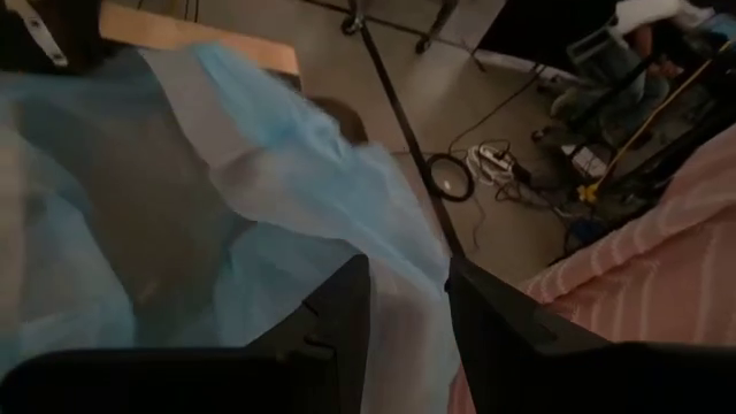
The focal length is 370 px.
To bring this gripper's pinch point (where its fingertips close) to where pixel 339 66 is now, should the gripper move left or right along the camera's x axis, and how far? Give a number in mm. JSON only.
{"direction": "left", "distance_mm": 191}

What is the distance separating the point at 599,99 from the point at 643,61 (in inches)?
14.09

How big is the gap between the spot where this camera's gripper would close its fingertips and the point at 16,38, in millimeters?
575

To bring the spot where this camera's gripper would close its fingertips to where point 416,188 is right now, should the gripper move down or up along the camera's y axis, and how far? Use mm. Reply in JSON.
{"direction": "up", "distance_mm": 118}

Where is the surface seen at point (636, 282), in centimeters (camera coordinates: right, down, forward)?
(49.4, 13.7, 68.8)

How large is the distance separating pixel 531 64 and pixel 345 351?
353.6cm

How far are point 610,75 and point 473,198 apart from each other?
1.351 metres

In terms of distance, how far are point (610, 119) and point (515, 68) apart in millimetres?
1031

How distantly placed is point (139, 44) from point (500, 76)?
2.914 metres

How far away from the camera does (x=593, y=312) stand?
747mm

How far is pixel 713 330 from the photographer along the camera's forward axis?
1.969ft

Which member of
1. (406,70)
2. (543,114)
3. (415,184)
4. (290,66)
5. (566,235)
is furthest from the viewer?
(543,114)

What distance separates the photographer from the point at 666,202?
67.4 centimetres

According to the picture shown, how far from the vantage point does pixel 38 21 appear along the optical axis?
0.432 metres

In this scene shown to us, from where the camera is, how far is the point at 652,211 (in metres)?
0.694

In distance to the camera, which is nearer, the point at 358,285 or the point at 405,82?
the point at 358,285

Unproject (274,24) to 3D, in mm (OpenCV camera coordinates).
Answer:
(-553, -1048, 2111)

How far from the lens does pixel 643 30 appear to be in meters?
1.991

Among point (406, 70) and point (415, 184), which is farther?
point (406, 70)

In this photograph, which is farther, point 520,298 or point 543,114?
point 543,114

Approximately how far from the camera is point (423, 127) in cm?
211.6

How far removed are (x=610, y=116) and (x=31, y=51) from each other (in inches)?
109.94

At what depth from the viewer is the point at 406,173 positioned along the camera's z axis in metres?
1.829

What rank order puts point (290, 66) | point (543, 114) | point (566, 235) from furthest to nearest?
point (543, 114), point (566, 235), point (290, 66)

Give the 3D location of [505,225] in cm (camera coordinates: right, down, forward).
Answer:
(69.1, 8.9, 192.1)

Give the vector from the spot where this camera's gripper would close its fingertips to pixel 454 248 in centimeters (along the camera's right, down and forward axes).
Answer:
(36.2, 16.1, 155.8)

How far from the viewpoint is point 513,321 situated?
0.067 m
